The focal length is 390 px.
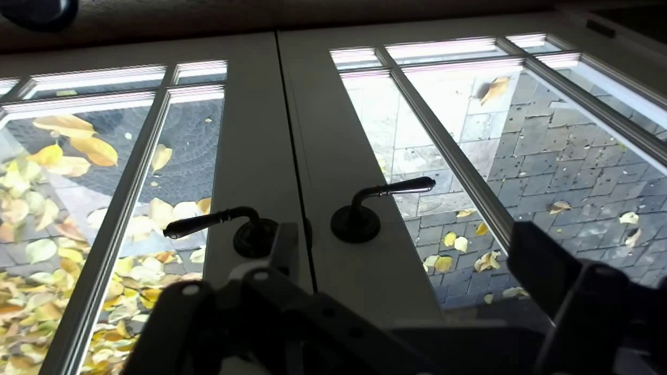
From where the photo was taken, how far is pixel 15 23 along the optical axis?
109.4 cm

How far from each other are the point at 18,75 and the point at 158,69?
0.35m

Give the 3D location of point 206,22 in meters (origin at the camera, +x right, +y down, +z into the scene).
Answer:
(-0.376, -0.490, 1.171)

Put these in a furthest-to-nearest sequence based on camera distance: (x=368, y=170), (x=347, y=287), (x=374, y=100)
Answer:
(x=374, y=100) → (x=368, y=170) → (x=347, y=287)

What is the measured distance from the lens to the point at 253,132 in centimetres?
74.3

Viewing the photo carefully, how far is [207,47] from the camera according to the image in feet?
3.66

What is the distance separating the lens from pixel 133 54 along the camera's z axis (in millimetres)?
1093

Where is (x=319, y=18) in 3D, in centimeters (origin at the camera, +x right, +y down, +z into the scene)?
(-4.2, -51.8, 121.0)

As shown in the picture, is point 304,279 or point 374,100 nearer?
point 304,279

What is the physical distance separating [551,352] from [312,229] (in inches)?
18.35

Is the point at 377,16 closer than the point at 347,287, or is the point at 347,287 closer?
the point at 347,287

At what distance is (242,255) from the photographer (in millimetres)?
507

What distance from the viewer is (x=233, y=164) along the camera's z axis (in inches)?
26.00

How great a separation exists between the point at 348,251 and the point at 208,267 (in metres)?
0.18

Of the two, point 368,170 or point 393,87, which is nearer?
point 368,170

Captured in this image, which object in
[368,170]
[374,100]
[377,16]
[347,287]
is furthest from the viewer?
[377,16]

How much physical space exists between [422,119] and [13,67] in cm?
108.0

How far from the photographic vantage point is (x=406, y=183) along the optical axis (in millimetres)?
505

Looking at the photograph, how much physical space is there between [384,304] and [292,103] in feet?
1.68

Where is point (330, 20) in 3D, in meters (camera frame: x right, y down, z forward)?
(-0.011, -0.516, 1.216)

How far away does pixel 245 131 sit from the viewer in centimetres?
74.7

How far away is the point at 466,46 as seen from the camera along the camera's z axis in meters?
1.12

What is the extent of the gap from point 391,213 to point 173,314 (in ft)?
1.55
